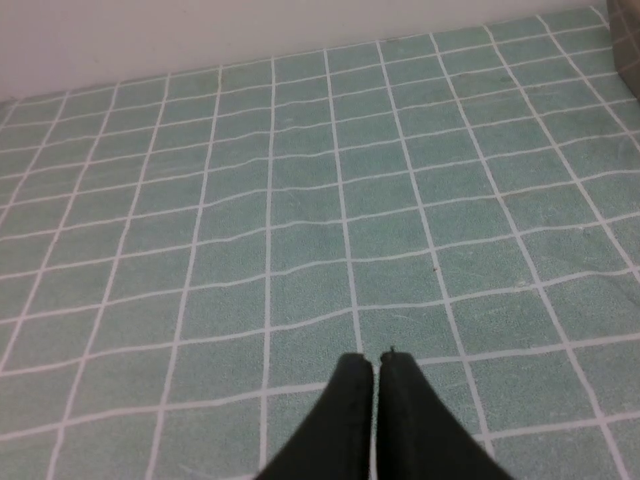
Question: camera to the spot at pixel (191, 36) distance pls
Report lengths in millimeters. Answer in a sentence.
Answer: Seen from the camera, the spot at pixel (191, 36) lies at a depth of 561 mm.

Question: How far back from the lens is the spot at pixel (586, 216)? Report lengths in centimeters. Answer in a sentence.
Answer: The distance between the lens and the spot at pixel (586, 216) is 34.3 cm.

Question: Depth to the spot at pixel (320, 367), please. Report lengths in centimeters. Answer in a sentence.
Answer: The z-distance from the camera to the spot at pixel (320, 367) is 29.5 cm.

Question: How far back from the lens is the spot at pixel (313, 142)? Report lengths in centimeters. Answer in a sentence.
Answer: In this image, the depth of the spot at pixel (313, 142) is roughly 45.3 cm.

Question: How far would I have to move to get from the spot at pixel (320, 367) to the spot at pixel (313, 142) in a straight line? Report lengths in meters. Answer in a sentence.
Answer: The actual distance between the spot at pixel (320, 367) and the spot at pixel (313, 142) is close to 0.208 m.

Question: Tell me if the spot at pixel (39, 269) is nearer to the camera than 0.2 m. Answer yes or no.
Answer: No.

